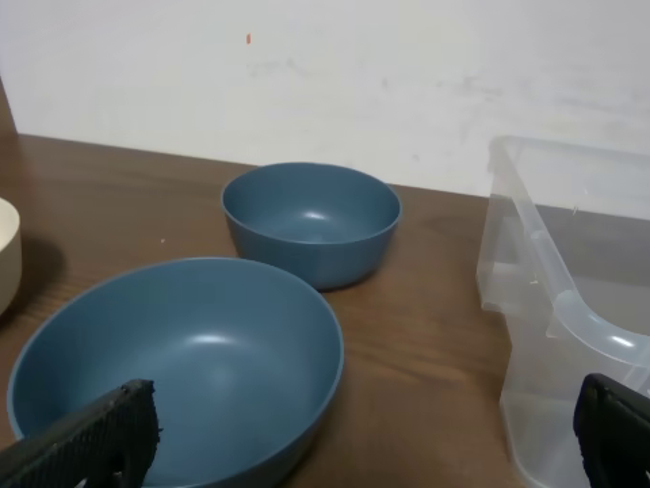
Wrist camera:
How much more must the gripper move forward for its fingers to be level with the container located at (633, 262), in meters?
Approx. 0.315 m.
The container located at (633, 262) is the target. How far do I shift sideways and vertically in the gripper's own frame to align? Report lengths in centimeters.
Right: 27.5 cm, then down: 13.6 cm.
